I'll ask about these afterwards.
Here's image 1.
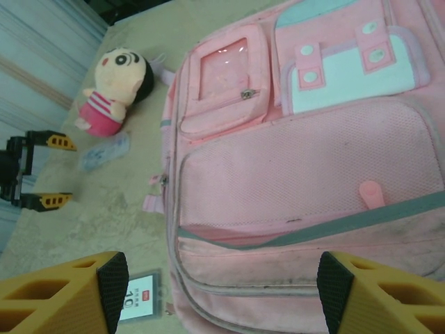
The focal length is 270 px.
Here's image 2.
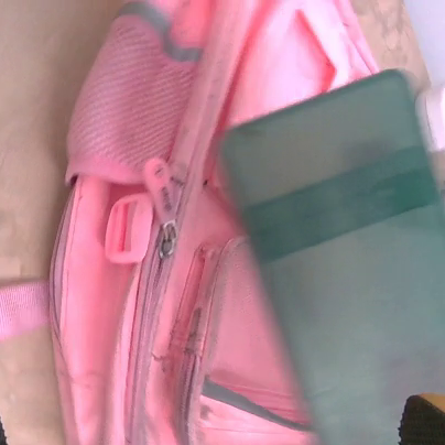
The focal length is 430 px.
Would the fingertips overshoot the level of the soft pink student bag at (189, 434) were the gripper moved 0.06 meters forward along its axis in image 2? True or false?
false
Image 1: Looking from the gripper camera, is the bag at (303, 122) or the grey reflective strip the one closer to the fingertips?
the grey reflective strip
